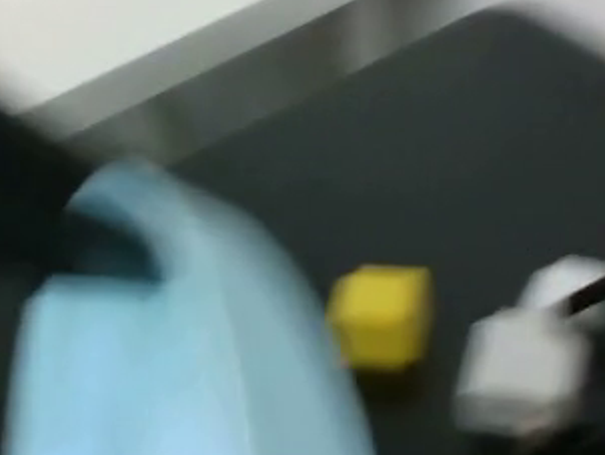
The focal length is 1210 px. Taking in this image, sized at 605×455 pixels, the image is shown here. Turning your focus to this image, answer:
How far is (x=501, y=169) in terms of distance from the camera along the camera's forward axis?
74.8cm

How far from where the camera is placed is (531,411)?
59.1cm

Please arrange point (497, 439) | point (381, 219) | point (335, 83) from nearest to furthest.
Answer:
point (497, 439), point (381, 219), point (335, 83)

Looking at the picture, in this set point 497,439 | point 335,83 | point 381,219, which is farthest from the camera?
point 335,83

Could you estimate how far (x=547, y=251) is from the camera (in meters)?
0.690

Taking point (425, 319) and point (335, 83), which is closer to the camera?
point (425, 319)

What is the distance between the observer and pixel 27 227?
22.1cm

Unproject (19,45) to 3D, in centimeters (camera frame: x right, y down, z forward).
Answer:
(-21.1, -13.6, 91.0)

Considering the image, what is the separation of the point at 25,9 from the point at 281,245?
0.355 metres

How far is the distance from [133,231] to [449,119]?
577mm

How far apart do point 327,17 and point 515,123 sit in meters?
0.246

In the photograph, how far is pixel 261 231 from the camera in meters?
0.730

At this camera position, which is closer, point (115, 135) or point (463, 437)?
point (463, 437)

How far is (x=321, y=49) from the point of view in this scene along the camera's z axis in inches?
40.27

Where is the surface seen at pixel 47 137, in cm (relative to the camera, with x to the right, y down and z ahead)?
(-4.7, -1.7, 22.3)

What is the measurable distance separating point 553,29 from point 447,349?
0.973 feet

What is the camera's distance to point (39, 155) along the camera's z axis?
0.222 metres

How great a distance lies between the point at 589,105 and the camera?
2.570ft

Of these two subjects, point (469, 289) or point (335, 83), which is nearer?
point (469, 289)

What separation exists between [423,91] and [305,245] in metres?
0.160

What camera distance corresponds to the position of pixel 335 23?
1018 mm

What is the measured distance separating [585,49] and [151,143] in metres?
0.323

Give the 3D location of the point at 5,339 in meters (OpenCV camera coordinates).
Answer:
(-0.170, 0.063, 0.681)
